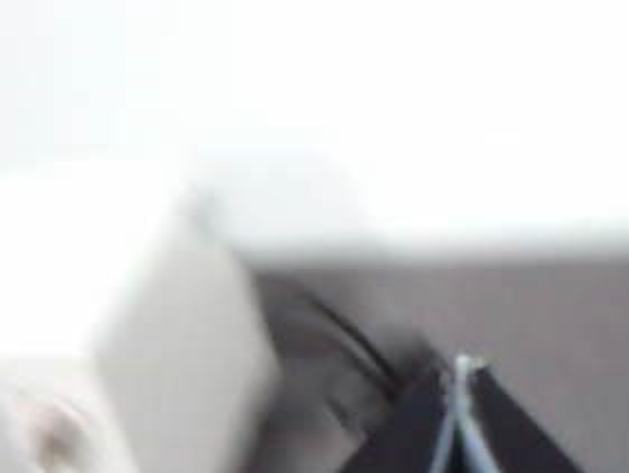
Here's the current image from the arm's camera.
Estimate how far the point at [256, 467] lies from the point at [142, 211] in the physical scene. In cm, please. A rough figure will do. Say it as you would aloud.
Twenty-one centimetres

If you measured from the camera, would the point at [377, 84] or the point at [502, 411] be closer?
The point at [502, 411]

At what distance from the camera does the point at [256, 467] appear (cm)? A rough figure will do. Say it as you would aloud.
Seventy-four centimetres

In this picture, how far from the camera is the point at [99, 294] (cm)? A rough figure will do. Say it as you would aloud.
Fifty-eight centimetres

